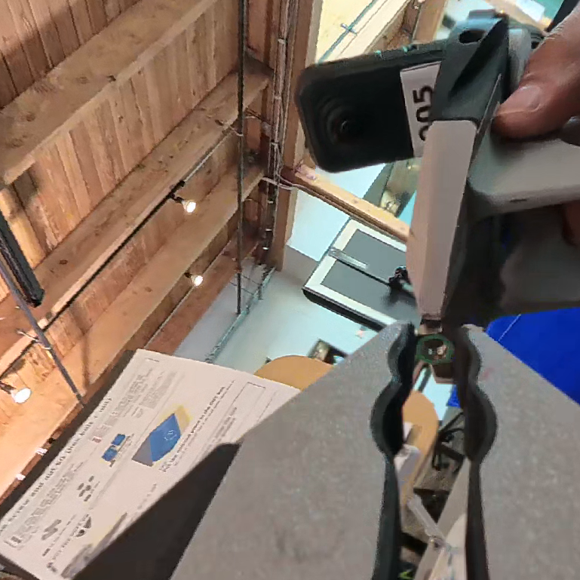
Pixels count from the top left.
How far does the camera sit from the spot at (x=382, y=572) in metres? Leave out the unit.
0.069
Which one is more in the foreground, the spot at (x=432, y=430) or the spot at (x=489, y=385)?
spot at (x=489, y=385)
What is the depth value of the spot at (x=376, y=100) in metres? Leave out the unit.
0.278
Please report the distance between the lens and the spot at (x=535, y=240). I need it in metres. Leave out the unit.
0.206
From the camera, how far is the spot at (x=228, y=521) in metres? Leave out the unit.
0.082
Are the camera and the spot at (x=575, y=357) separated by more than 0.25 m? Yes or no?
yes
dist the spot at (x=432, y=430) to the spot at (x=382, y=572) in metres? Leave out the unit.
0.536
